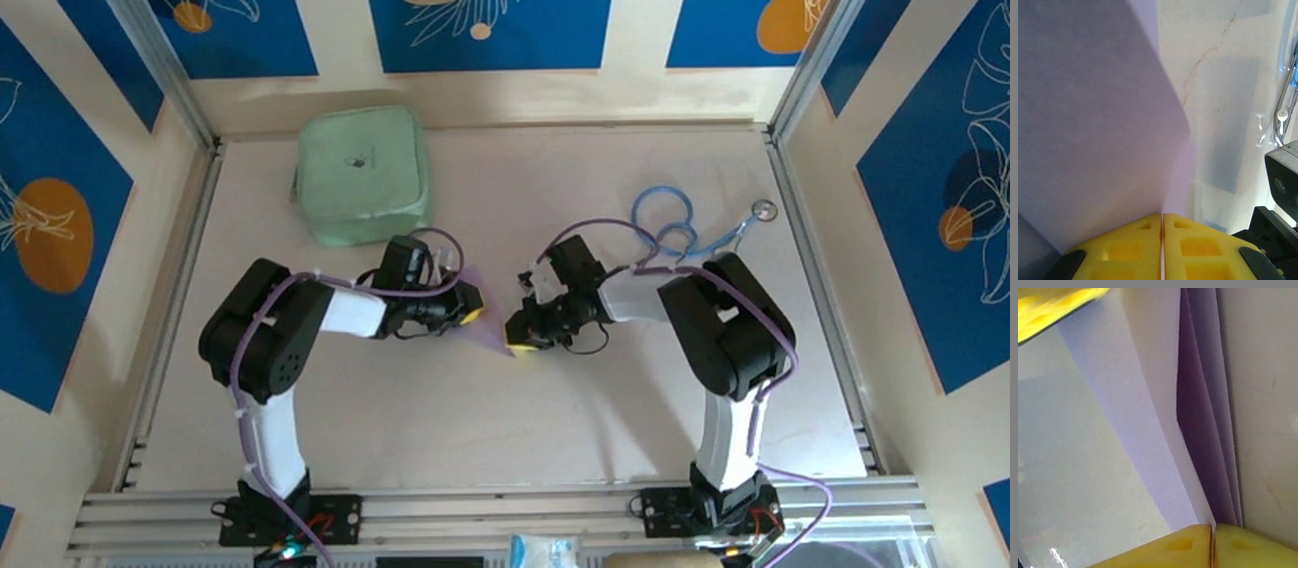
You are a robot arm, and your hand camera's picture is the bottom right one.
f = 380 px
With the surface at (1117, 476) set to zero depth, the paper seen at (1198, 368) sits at -0.054 metres.
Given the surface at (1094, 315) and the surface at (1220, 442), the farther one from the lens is the surface at (1094, 315).
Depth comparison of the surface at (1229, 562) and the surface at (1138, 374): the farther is the surface at (1138, 374).
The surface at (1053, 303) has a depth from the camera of 0.088 metres.
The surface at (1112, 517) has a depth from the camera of 0.153 metres.
